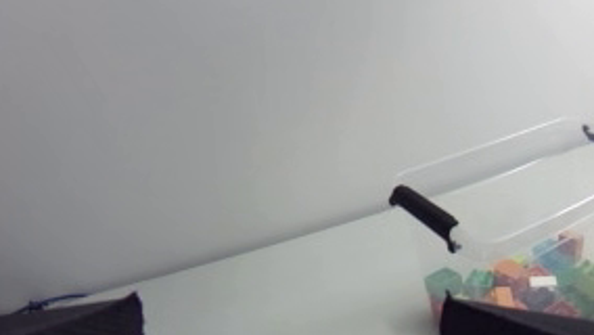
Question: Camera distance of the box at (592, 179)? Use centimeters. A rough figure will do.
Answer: 51 cm

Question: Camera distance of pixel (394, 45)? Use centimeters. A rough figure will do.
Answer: 76 cm

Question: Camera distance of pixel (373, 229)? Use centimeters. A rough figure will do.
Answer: 77 cm

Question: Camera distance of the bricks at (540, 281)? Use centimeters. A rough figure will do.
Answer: 37 cm

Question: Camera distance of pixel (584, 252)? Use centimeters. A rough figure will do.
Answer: 38 cm

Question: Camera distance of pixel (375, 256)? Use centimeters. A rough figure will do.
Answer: 69 cm

